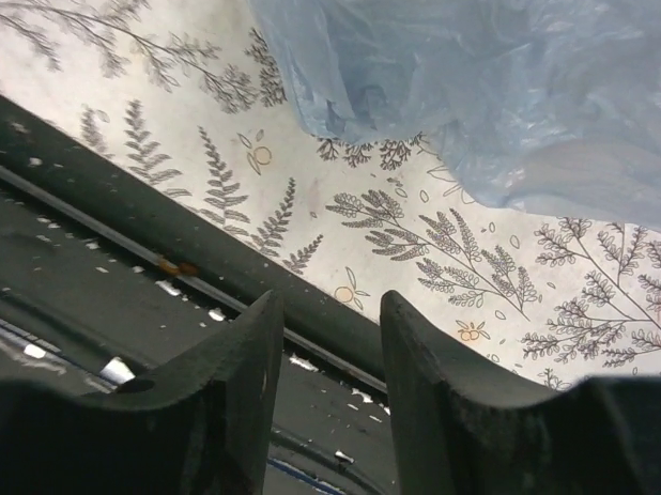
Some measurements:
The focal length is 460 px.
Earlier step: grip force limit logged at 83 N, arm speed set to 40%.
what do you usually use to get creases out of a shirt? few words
a clothes iron
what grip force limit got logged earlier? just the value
83 N
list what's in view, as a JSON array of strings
["blue plastic bag", "pale surface with printed plants", "dark surface with ridges and white marks", "black gripper fingers"]
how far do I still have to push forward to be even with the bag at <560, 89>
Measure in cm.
Approx. 8.9 cm
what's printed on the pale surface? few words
fern-like leaves and sprigs
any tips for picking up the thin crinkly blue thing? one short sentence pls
Pinch a loose fold gently and lift slowly so the thin film doesn't tear or slip.
